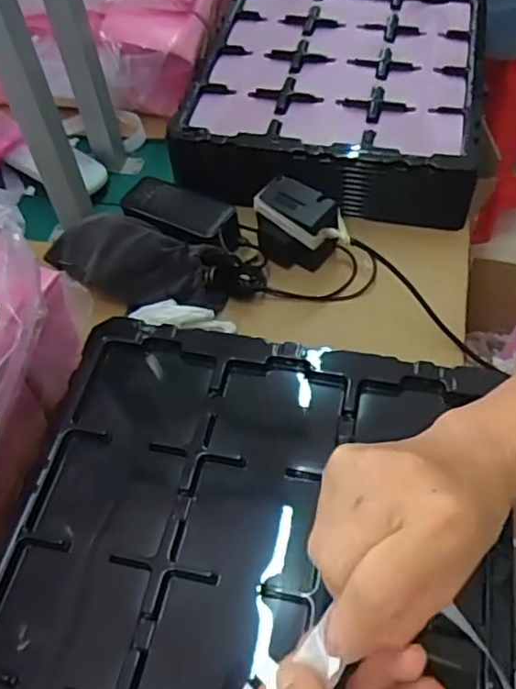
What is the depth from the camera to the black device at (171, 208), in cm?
68.6
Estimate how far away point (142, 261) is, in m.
0.623
